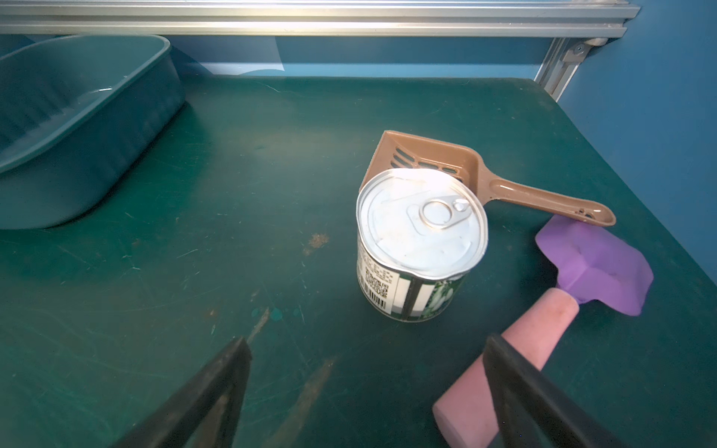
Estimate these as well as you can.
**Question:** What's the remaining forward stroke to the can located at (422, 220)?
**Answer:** 7.2 cm

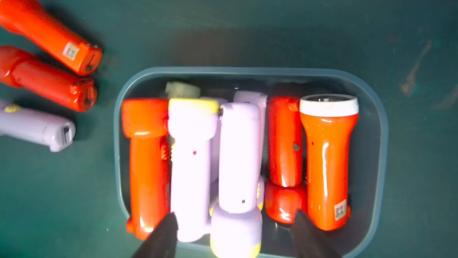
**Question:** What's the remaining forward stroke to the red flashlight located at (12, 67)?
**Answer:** 16.4 cm

